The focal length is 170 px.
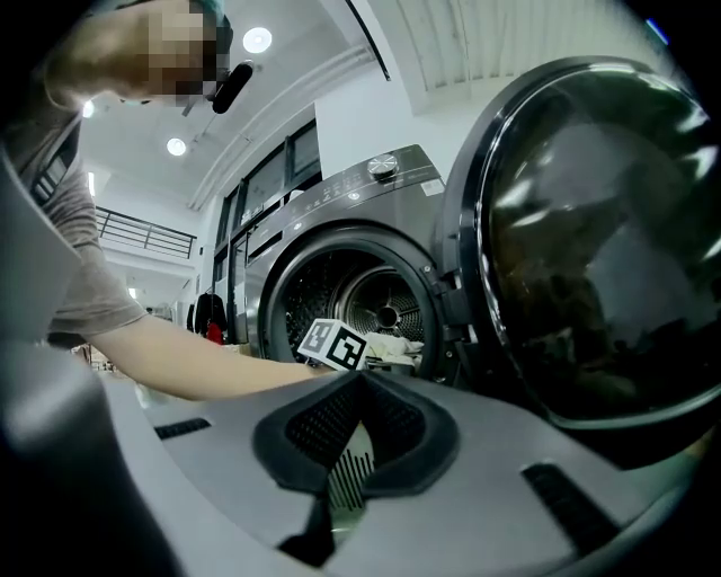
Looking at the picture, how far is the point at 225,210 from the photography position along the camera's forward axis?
140.38 inches

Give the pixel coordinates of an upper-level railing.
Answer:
(141, 233)

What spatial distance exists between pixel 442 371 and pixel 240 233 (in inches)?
146.73

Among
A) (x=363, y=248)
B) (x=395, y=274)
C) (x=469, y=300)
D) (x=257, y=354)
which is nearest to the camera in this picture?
(x=469, y=300)

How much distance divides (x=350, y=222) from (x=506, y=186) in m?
0.27

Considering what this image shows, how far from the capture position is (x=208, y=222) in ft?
10.86

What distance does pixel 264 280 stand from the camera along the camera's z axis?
0.42 m

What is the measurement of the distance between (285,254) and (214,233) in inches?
186.26

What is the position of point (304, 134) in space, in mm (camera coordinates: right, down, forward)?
(-1219, -3302, 2879)

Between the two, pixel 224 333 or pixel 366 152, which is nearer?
pixel 366 152

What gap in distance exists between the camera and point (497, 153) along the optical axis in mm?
124

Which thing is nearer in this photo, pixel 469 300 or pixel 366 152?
pixel 469 300

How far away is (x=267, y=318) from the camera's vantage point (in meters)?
0.43

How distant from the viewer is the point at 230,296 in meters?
2.73

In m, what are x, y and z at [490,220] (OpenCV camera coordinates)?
(0.133, -0.067, 0.143)

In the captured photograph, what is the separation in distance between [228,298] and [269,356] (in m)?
3.20

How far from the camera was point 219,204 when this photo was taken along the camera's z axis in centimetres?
351.5

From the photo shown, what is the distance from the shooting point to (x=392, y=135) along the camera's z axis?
4.371ft
